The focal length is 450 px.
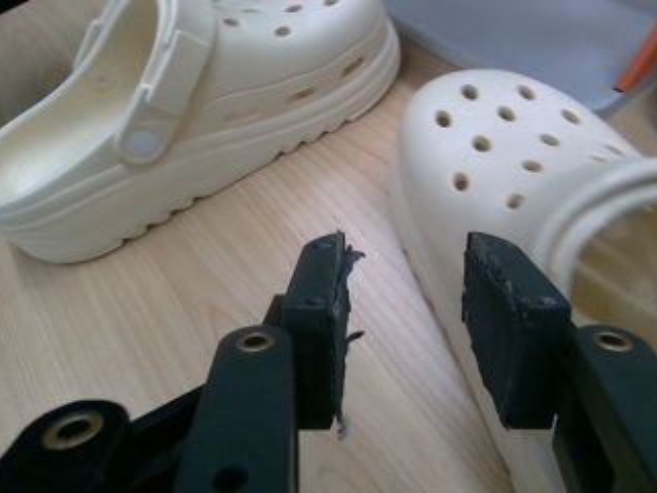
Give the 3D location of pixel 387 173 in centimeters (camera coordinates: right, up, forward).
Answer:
(3.5, 4.3, 25.9)

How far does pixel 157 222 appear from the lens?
273mm

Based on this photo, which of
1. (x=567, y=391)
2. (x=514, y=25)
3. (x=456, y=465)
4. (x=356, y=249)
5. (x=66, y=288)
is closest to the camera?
(x=567, y=391)

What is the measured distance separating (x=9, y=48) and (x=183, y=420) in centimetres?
50.1

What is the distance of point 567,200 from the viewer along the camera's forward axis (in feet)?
0.337

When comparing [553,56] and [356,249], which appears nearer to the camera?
[356,249]

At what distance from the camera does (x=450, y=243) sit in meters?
0.164

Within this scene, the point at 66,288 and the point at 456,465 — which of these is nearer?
the point at 456,465

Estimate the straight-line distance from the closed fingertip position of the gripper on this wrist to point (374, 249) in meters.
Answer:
0.122

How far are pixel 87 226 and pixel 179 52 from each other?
4.24 inches

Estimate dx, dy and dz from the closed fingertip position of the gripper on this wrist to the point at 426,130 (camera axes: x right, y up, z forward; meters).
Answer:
(0.021, 0.055, 0.071)

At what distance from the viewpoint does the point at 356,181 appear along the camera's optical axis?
0.853 ft

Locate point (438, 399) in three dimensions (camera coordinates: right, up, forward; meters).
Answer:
(0.047, -0.065, 0.186)

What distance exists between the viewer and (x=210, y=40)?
22.0cm

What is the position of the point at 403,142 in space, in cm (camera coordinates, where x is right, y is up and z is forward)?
(3.3, 4.6, 19.4)

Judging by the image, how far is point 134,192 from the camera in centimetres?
25.1

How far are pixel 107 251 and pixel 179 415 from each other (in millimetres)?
228

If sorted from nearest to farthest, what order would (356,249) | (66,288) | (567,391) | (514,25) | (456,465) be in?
1. (567,391)
2. (456,465)
3. (356,249)
4. (66,288)
5. (514,25)

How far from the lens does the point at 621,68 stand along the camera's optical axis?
9.75 inches

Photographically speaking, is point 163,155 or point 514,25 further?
point 514,25

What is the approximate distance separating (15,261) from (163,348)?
127 mm

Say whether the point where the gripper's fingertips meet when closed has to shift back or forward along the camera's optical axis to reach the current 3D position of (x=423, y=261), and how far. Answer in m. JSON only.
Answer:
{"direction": "forward", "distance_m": 0.090}

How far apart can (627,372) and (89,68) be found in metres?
0.301

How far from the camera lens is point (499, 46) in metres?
0.283

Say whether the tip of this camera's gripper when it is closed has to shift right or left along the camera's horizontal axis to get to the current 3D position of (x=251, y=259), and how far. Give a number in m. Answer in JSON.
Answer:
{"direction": "left", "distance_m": 0.061}

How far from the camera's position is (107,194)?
0.802ft

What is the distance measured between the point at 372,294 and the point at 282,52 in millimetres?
138
